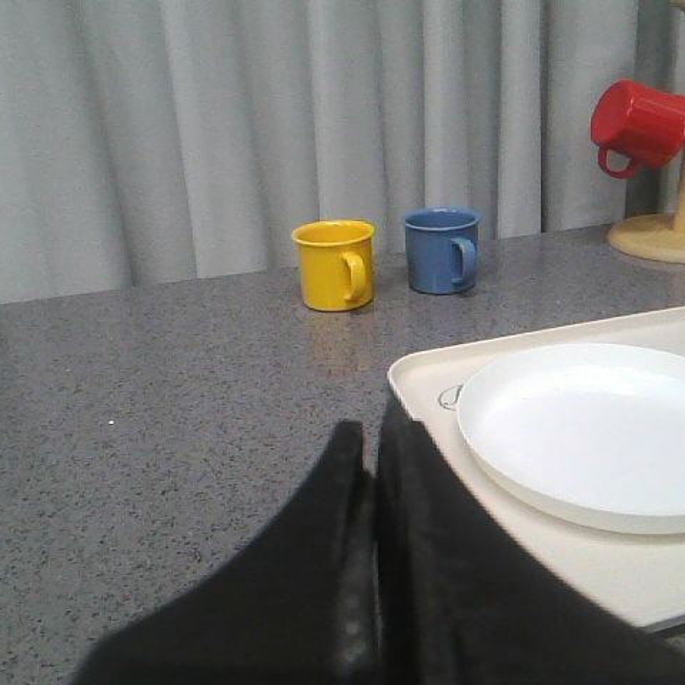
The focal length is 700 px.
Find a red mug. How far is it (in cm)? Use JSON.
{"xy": [641, 122], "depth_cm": 67.4}
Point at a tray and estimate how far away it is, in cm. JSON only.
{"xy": [660, 581], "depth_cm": 31.5}
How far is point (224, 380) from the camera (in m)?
0.527
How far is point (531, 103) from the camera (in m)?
0.776
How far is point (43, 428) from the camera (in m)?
0.473
